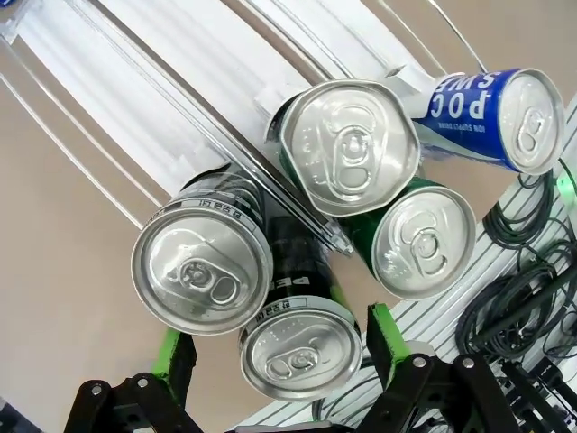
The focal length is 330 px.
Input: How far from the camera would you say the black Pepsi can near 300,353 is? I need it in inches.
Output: 5.1
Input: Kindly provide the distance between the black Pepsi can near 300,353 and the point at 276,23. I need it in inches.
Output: 8.8
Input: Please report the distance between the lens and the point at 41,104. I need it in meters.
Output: 0.217
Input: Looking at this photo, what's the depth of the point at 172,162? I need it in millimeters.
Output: 238
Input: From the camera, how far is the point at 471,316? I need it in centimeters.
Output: 47.7
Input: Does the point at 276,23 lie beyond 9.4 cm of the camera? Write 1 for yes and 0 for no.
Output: 1
